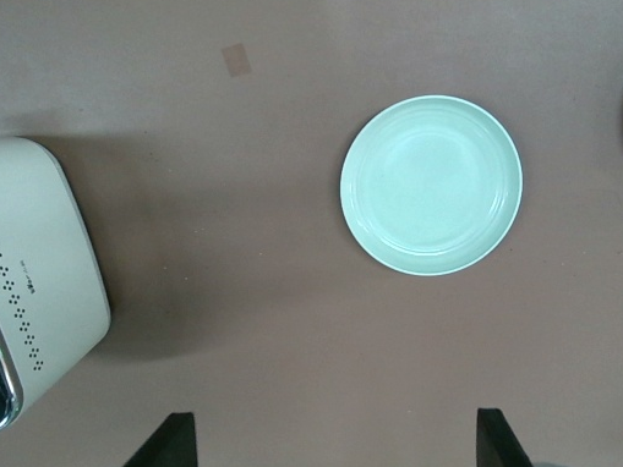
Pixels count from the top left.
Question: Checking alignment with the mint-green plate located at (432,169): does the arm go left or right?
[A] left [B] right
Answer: B

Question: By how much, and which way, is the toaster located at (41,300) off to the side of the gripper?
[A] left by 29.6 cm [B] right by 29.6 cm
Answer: A

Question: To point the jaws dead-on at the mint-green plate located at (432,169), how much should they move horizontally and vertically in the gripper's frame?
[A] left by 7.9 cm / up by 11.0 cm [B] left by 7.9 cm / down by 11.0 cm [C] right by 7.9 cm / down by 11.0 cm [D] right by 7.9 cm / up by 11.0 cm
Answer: D

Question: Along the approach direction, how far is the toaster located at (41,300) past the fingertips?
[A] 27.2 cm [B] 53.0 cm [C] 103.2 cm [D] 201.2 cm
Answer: A

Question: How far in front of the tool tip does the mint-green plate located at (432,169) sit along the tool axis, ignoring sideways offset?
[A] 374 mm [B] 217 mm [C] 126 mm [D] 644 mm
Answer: A

